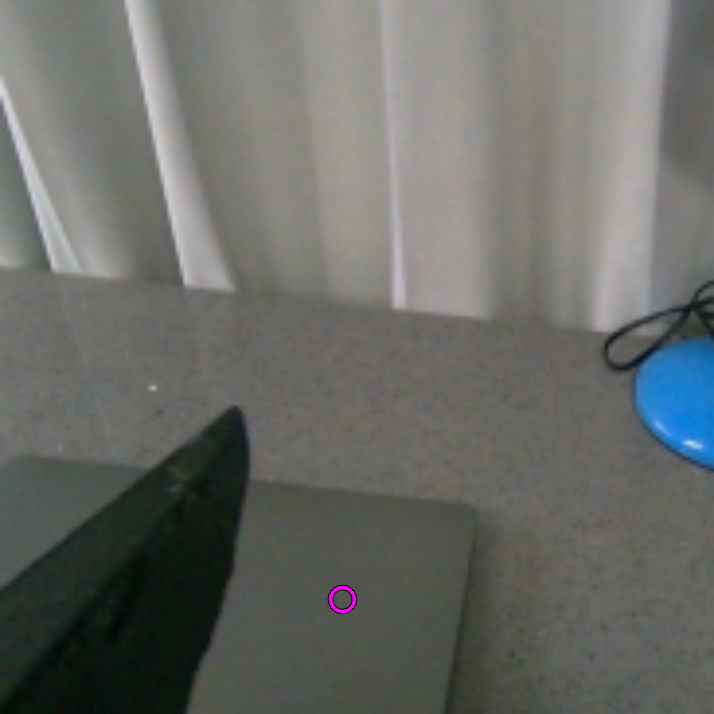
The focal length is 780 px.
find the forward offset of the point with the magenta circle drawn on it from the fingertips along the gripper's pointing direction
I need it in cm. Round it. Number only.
19
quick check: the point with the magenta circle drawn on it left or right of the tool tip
left
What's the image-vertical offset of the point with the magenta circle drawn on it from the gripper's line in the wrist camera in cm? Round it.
down by 29
